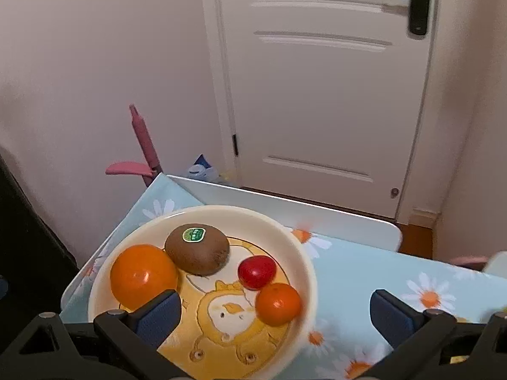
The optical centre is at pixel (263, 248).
### Give the 3D coordinates of the kiwi relative to the camera origin, in metres, with the axis convention x right, y down, z forward.
-0.066, 0.029, 0.275

### pos of the small mandarin relative to cam, x right, y down, z forward, in metres
0.004, 0.066, 0.239

